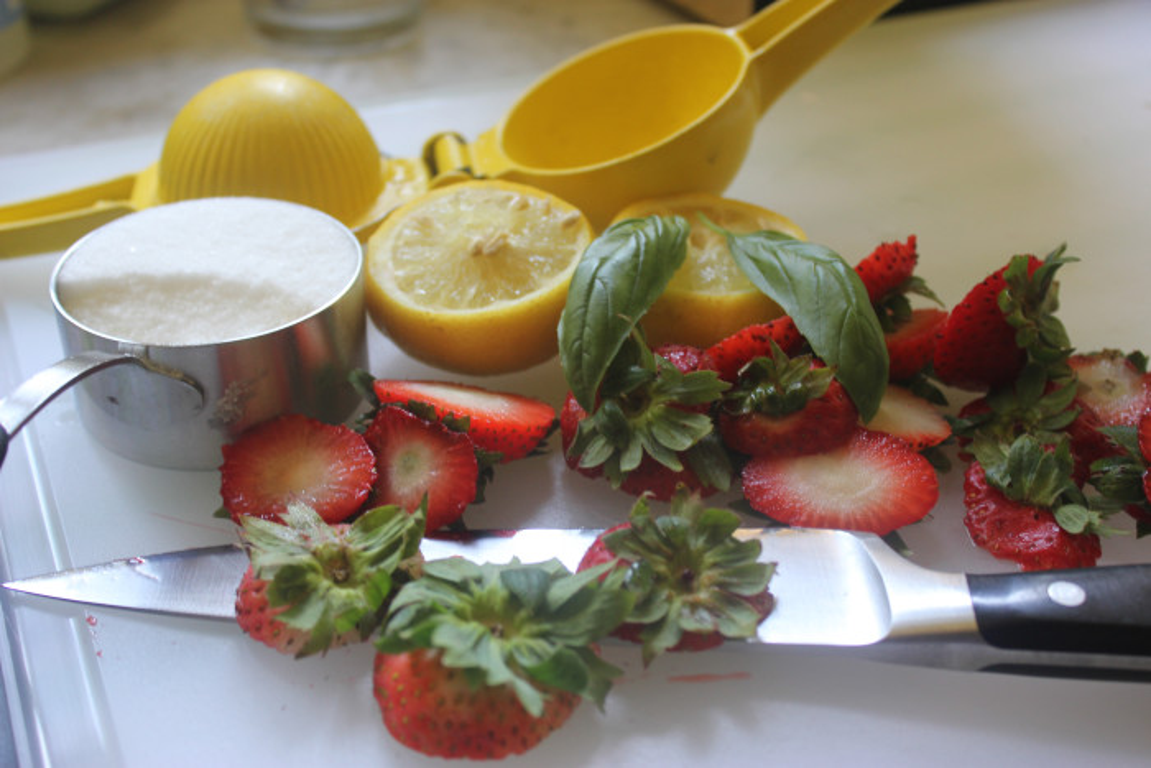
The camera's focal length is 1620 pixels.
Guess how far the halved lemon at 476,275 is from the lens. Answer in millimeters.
Its depth is about 385 millimetres.
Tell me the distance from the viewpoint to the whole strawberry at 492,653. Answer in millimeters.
About 289 millimetres from the camera.
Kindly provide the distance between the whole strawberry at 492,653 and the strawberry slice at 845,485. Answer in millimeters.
Roughly 92 millimetres in a straight line.
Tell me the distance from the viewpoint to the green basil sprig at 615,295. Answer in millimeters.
The camera is 350 millimetres from the green basil sprig at 615,295.
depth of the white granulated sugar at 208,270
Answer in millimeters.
Roughly 370 millimetres from the viewpoint.
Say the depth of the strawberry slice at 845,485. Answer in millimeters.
Its depth is about 341 millimetres.
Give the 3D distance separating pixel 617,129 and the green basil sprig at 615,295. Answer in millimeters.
approx 133 millimetres
